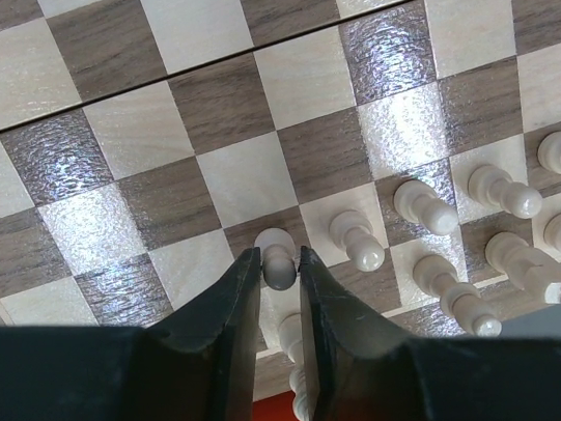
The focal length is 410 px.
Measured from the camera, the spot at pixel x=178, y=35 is 13.3 centimetres away.
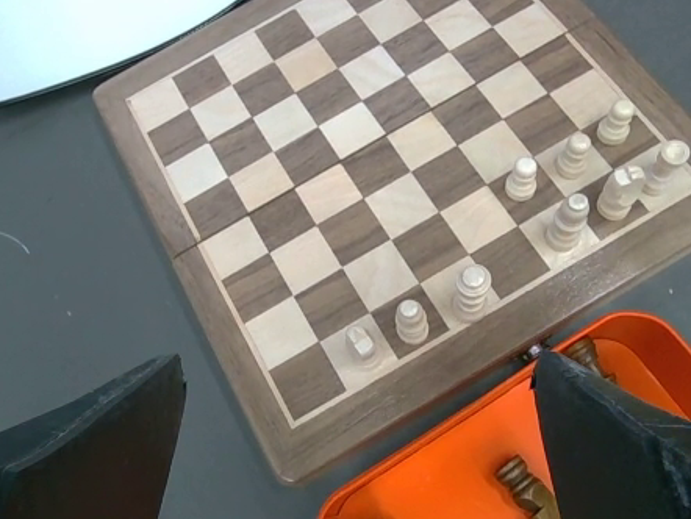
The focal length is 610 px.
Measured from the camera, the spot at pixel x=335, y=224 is 34.2 centimetres away.
